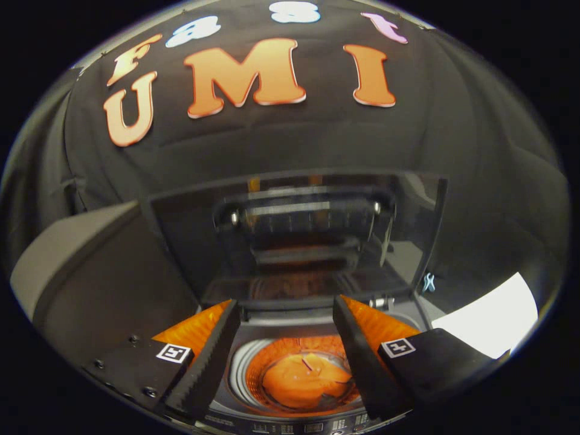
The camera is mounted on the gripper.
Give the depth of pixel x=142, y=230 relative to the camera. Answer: around 0.238 meters
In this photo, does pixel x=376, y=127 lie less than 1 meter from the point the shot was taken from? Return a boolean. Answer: true
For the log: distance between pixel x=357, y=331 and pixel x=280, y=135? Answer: around 0.587 meters
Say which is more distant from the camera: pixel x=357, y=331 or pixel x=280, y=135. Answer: pixel x=280, y=135
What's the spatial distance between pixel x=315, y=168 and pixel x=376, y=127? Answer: around 0.263 meters
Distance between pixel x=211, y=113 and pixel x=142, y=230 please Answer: around 0.484 meters
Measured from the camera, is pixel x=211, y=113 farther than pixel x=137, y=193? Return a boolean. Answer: false
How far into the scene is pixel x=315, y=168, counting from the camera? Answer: around 0.602 meters
